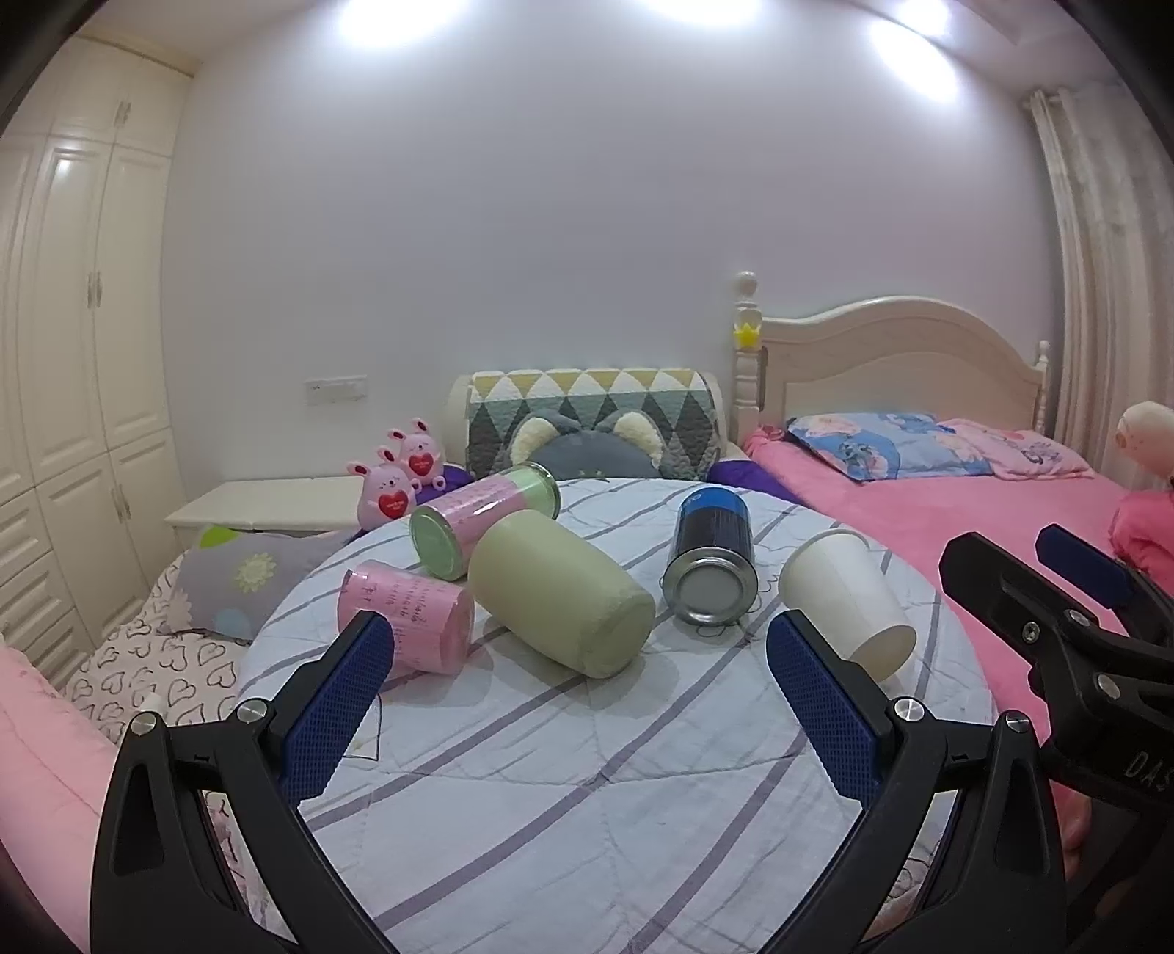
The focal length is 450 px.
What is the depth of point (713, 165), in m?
1.08
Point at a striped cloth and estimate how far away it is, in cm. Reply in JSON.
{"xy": [511, 806], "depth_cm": 16.3}
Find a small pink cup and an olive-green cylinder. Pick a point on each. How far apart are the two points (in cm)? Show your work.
Small pink cup: at (430, 614), depth ≈ 23.5 cm
Olive-green cylinder: at (564, 597), depth ≈ 24.5 cm
Offset in the image plane ≈ 7.5 cm
Depth offset = 24.5 - 23.5 = 1.0 cm
Distance = √(offset in the image plane² + depth offset²) = √(7.5² + 1.0²) = 7.6 cm
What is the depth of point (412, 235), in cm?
117.5
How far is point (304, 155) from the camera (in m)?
1.05
